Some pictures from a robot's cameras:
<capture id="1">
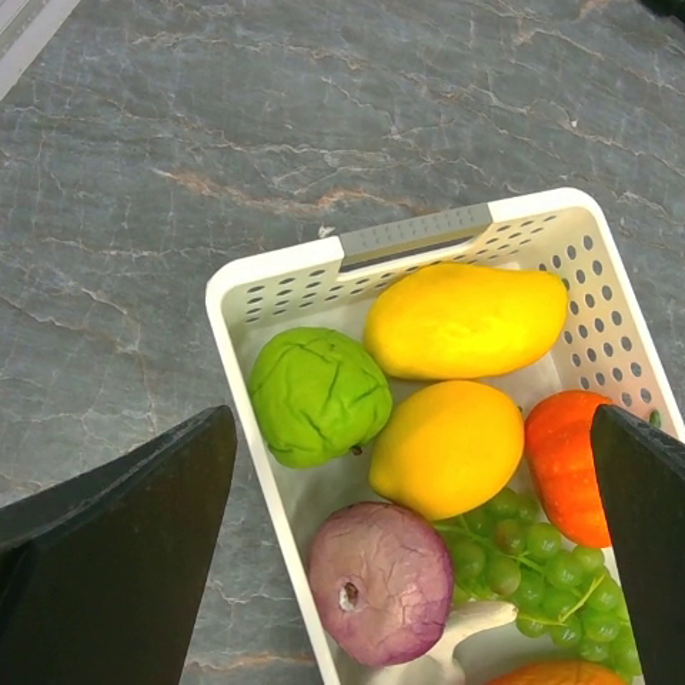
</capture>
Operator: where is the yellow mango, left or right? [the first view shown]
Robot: right
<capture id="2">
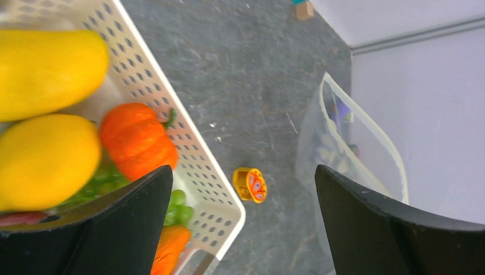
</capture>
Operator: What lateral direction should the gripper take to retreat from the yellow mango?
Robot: right
